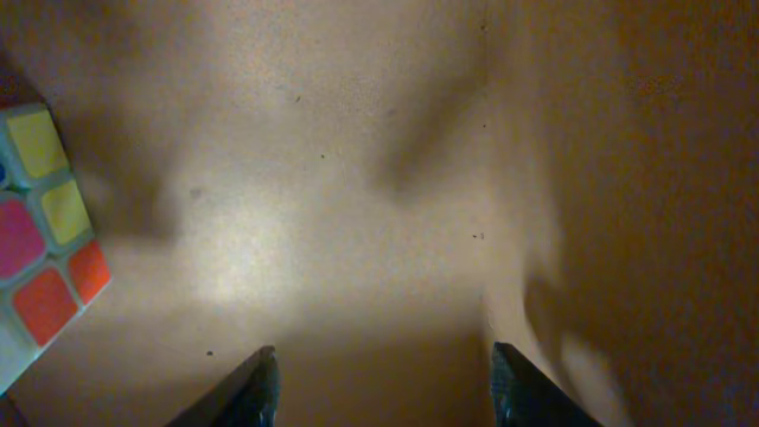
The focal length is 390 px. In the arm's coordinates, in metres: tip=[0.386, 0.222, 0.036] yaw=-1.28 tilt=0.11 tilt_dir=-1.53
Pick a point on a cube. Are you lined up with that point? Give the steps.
Cube: pixel (32, 153)
Going straight down, the gripper lands at: (362, 258)
Gap right in the image ≈ -0.083 m
Gap up in the image ≈ 0.044 m
Image right, in the arm's axes = (cos(yaw), sin(yaw)) = (cos(-1.28), sin(-1.28)) = (0.287, -0.958)
Image up, in the arm's axes = (-sin(yaw), cos(yaw)) = (0.958, 0.287)
Move = gap right * image right + gap up * image up = -0.083 * (0.287, -0.958) + 0.044 * (0.958, 0.287) = (0.018, 0.092) m
Goal = tip + move = (0.386, 0.222) + (0.018, 0.092) = (0.404, 0.314) m
Distance to move = sqrt(0.018^2 + 0.092^2) = 0.094 m
Lined up (within 0.02 m)? 0.094 >= 0.02, so no
